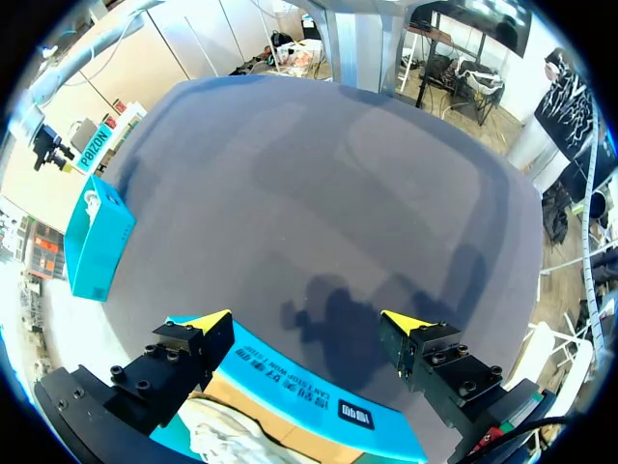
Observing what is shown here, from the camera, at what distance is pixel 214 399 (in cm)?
26.3

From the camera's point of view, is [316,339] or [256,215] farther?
[256,215]

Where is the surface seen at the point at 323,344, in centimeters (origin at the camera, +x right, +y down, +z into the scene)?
(2.4, 16.8, 28.7)

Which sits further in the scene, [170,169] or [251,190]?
[170,169]

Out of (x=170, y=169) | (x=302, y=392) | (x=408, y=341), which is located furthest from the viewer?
(x=170, y=169)

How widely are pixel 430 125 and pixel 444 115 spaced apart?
5.122 feet

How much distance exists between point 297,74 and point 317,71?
0.229 meters

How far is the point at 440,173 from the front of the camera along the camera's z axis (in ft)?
1.127

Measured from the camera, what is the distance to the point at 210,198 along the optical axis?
0.405 metres

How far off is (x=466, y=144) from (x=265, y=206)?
0.509 meters

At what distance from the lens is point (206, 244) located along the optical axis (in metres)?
0.372

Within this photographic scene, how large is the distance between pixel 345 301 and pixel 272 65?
112.31 inches

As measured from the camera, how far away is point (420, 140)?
37.4 centimetres

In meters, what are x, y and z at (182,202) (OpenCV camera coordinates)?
(-0.296, -0.081, 0.417)

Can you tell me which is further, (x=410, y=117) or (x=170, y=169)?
(x=170, y=169)

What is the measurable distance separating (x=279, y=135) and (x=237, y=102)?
0.254 m

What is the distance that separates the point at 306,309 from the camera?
1.011 ft

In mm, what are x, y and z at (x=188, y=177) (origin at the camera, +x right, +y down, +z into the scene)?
(-301, -150, 441)

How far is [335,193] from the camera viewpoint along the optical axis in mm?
362

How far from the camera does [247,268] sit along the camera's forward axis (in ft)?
1.128

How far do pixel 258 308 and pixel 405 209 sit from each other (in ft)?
1.008

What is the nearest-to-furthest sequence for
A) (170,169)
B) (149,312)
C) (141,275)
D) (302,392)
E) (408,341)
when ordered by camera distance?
(408,341), (302,392), (149,312), (141,275), (170,169)

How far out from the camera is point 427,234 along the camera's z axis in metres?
0.314
